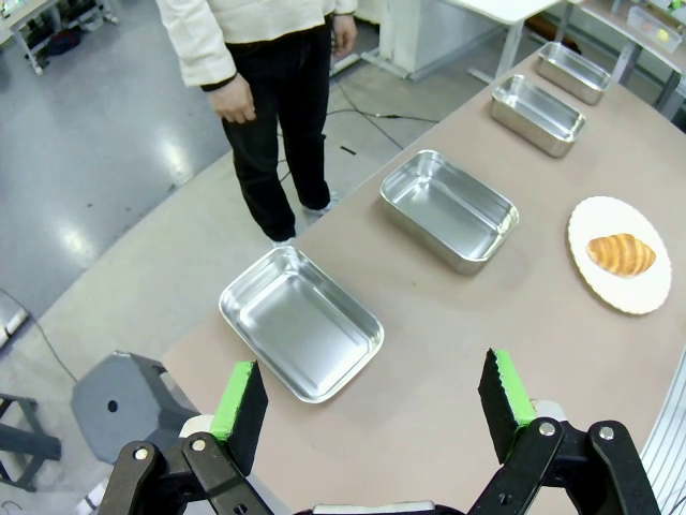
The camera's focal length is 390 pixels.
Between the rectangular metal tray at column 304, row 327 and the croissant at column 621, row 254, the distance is 49.3 cm.
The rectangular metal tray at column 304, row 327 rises 4.7 cm from the table.
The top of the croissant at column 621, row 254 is 4.9 cm above the table.
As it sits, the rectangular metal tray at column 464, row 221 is 5.5 cm tall.
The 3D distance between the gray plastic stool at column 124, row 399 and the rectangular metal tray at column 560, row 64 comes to 142.7 cm.
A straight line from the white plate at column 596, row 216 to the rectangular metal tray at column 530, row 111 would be 27.7 cm long.
